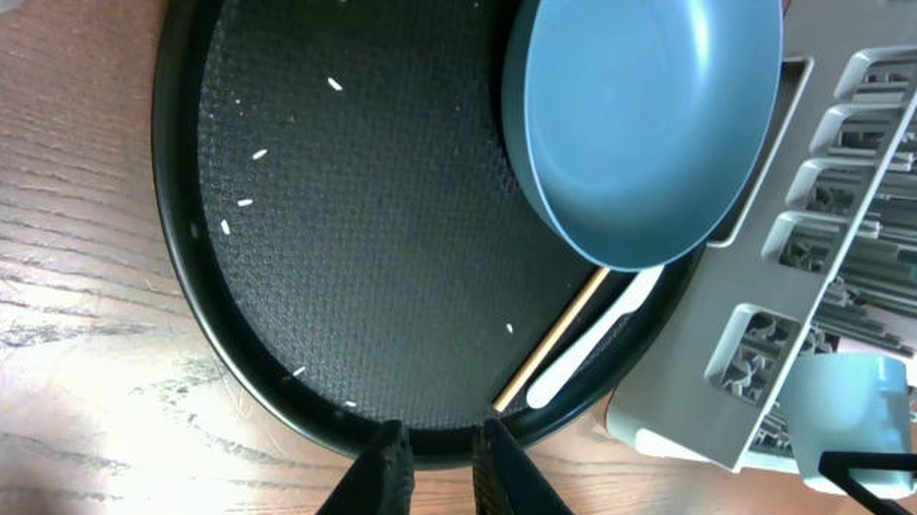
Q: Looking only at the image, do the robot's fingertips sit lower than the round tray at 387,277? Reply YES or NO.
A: YES
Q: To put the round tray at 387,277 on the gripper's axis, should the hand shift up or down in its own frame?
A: Down
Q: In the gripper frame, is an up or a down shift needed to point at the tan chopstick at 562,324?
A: Down
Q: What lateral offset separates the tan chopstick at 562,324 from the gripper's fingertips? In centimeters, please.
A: Right 8.0 cm
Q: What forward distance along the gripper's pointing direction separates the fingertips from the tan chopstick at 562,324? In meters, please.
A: ~0.211 m
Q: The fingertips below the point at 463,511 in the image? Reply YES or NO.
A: NO
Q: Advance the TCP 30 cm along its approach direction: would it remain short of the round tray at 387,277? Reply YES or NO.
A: NO
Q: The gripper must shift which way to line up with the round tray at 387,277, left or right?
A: Left
